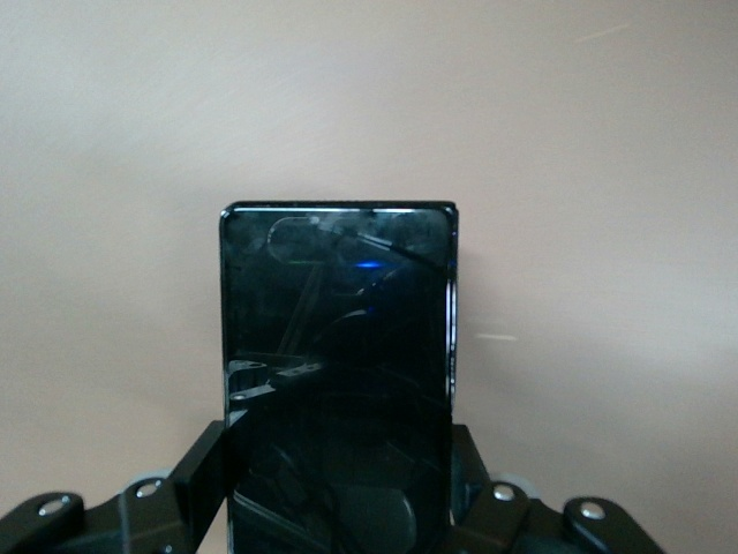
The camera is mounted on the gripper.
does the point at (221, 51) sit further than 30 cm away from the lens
no
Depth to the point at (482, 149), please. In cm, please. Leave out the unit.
18.9
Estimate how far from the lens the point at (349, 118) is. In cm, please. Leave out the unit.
18.8
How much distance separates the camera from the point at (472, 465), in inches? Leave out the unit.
4.9
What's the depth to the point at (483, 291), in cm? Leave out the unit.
19.5
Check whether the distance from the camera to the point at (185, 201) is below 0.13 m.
no
